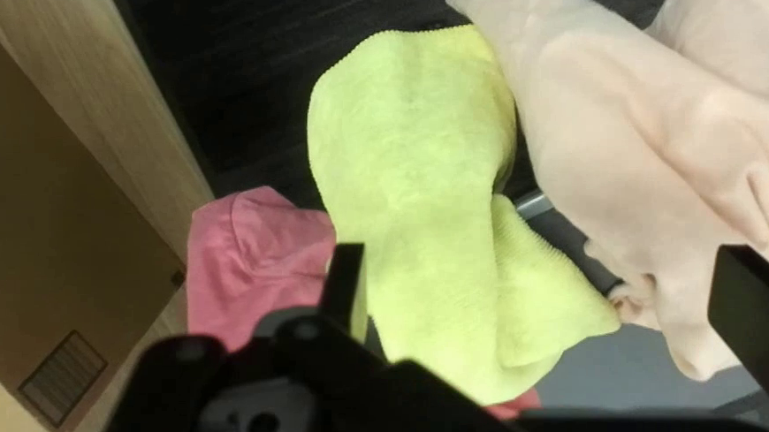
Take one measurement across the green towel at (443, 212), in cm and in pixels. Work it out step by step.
Actual size ≈ 19.8 cm
Edge pixels: (363, 42), (526, 389)
Apparent size = √((526 - 363)² + (389 - 42)²) = 383 px
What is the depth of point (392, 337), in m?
0.279
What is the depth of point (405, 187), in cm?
28.9
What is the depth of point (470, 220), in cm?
27.6
